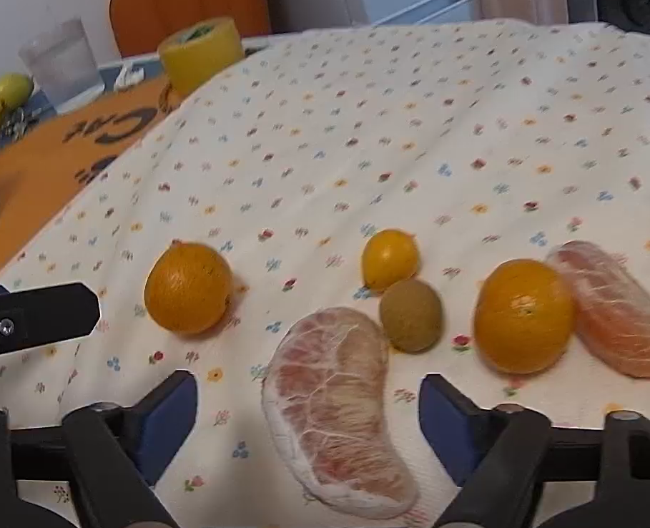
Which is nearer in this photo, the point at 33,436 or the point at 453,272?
the point at 33,436

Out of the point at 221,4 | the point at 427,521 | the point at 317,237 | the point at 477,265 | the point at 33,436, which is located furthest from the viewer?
the point at 221,4

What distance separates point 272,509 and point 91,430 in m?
0.11

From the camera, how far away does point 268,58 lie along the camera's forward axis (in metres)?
0.47

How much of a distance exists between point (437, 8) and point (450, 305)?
3.134ft

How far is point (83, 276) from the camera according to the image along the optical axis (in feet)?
0.98

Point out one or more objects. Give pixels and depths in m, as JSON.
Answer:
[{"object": "bigger peeled pomelo segment", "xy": [342, 412], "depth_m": 0.178}, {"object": "large orange", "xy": [189, 287], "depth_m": 0.223}, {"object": "brownish-green round fruit", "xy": [411, 315], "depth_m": 0.196}, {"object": "small yellow citrus", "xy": [390, 259], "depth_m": 0.223}]

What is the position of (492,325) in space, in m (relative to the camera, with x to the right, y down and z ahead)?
(0.057, 0.021, 0.174)

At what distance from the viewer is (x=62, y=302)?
0.17 metres

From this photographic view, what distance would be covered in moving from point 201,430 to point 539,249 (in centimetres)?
16.2

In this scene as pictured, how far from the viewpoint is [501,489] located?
0.07 m

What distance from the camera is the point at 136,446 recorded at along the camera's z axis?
0.303 ft

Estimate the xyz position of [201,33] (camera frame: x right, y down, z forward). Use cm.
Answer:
(-12.2, -22.9, 48.4)

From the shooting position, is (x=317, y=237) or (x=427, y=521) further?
(x=317, y=237)

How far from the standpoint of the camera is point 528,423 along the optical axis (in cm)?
8.7

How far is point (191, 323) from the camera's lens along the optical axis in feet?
0.75

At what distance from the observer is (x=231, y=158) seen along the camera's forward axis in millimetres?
357

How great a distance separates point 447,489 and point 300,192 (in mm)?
189
